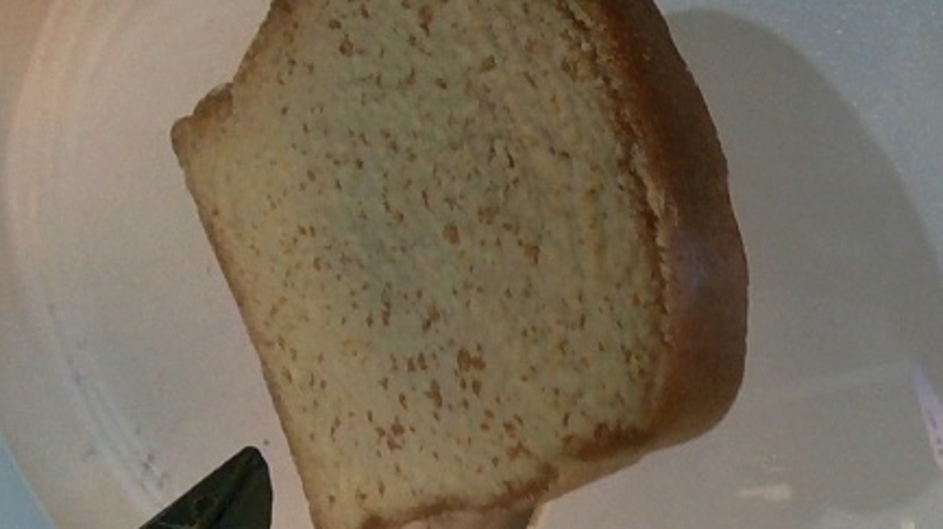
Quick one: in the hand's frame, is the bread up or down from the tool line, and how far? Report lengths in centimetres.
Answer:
Up by 0.8 cm.
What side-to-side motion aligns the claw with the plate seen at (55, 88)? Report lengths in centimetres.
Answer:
Left by 15.5 cm.
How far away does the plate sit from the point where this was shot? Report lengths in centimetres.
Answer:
25.1 cm.
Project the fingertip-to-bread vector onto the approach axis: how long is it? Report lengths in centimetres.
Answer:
5.5 cm.
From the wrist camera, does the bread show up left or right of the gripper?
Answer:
Left.
